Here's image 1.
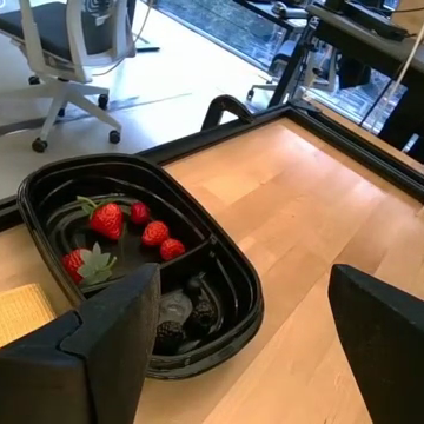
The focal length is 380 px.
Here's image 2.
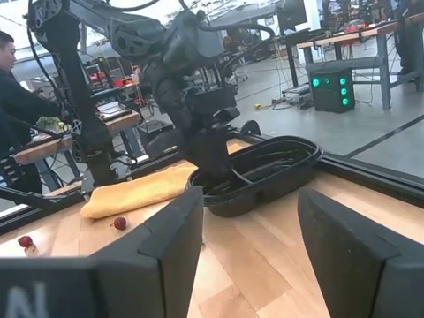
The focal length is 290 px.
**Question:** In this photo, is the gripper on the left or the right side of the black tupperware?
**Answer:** left

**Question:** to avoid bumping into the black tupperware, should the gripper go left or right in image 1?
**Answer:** right

